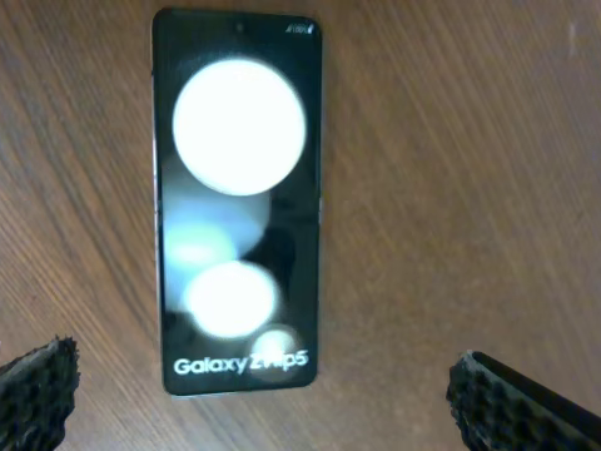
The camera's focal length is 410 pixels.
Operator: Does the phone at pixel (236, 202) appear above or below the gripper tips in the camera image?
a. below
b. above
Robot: b
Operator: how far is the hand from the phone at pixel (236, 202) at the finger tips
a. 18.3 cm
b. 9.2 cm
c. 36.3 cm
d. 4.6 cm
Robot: b
